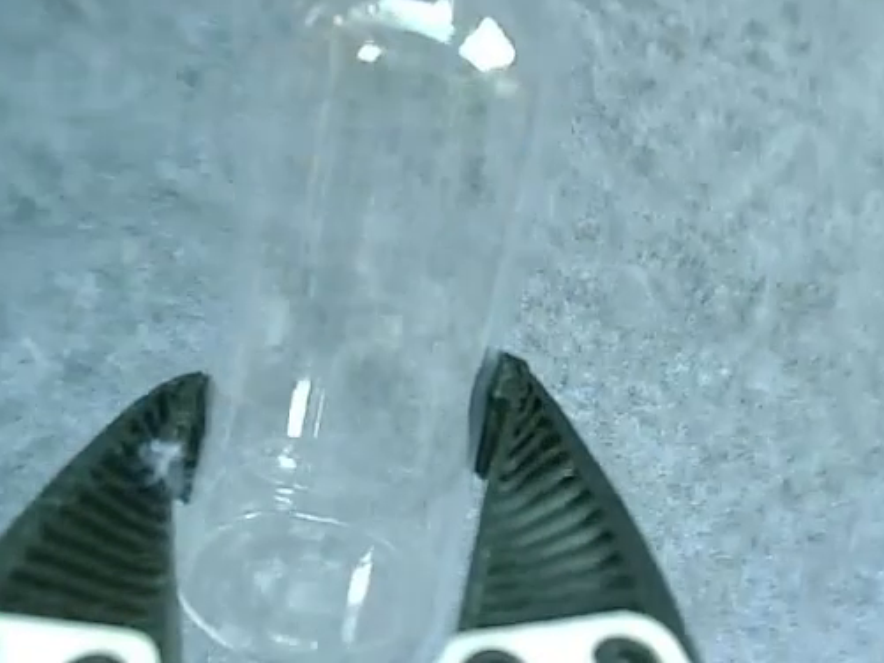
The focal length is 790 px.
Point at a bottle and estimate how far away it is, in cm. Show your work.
Position in the image: (387, 134)
Edge pixels: (244, 221), (504, 259)
Size in pixels = √((504 − 244)² + (259 − 221)²) = 263 px
Real size ≈ 7.3 cm
Distance = focal length × real size / size in pixels = 790 × 7.3 / 263 = 21.9 cm
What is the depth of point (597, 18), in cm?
22.3
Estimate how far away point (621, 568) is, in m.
0.085
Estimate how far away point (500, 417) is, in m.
0.116
